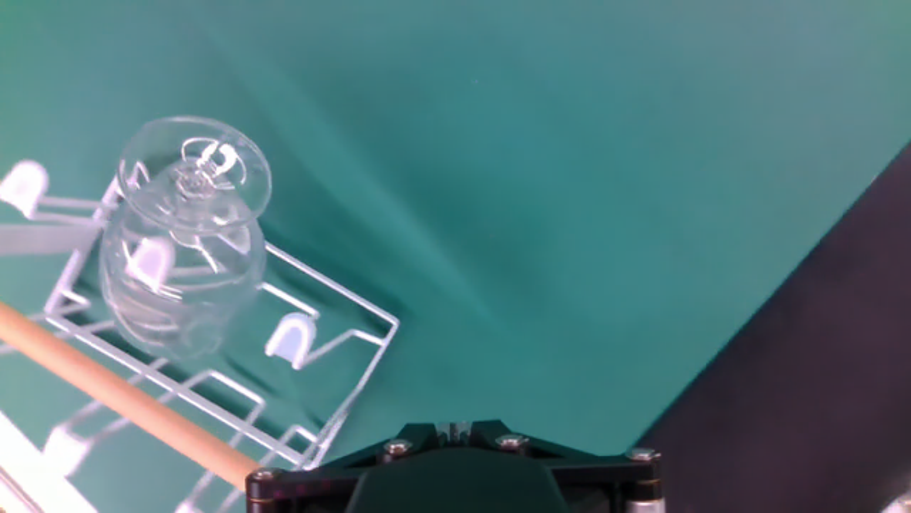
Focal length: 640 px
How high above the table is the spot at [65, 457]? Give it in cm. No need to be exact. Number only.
16

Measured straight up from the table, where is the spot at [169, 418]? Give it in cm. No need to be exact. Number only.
18

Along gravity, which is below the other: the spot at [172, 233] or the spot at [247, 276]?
spot at [247, 276]

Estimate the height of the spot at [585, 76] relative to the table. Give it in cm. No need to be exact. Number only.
0

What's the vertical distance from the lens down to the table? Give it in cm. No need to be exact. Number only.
48

